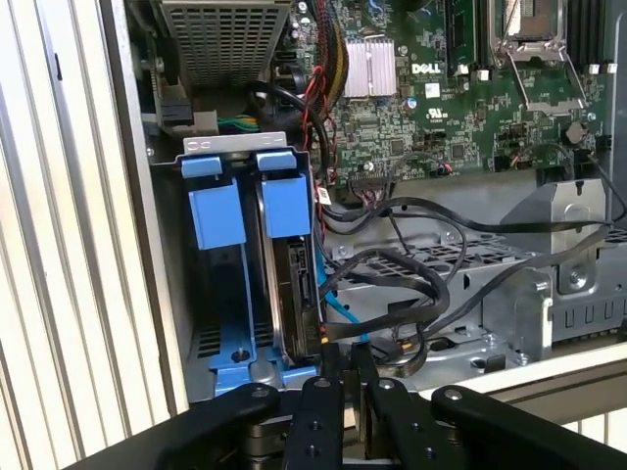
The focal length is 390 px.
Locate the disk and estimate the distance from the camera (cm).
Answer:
(287,207), 17.6 cm

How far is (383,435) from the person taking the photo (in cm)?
9.8

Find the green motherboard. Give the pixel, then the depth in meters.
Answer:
(440, 108), 0.331 meters

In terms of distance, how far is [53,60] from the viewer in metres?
0.28

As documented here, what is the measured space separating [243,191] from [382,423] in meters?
0.12

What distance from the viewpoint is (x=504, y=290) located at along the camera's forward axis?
25.1cm

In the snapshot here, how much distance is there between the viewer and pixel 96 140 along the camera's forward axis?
11.53 inches

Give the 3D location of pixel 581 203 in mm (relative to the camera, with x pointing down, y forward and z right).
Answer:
(-27, 282, 198)

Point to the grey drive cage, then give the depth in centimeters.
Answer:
[236,145], 16.8 centimeters

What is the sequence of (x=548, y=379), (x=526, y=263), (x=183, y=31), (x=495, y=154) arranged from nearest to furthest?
(x=183, y=31), (x=548, y=379), (x=526, y=263), (x=495, y=154)

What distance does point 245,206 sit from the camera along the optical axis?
0.18m

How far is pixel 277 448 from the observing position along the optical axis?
0.11 m

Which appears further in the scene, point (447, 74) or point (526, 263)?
point (447, 74)

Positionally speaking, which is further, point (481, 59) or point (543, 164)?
point (543, 164)

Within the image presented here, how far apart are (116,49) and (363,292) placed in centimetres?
18.6

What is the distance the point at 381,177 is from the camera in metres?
0.32

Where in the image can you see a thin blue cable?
(339, 307)

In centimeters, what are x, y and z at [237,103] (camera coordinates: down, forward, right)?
(-10.4, 29.3, -5.7)

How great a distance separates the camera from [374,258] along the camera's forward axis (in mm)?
290

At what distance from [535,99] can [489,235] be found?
0.13 metres

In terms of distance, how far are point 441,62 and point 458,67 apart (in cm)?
1.9
